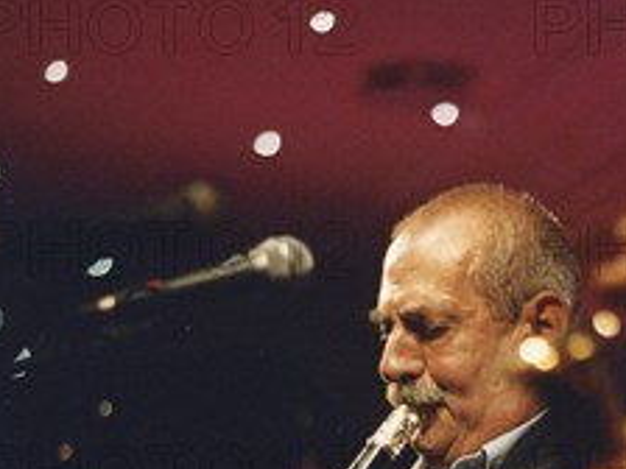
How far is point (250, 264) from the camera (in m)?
2.55
